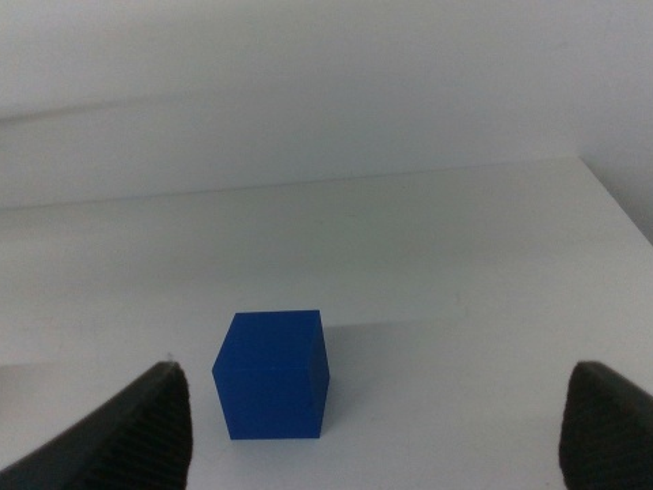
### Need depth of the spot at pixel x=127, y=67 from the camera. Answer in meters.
approx. 0.59m

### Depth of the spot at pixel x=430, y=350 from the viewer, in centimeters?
approx. 39cm

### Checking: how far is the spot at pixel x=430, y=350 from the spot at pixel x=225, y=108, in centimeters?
approx. 34cm

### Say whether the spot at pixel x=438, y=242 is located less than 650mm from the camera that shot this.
yes

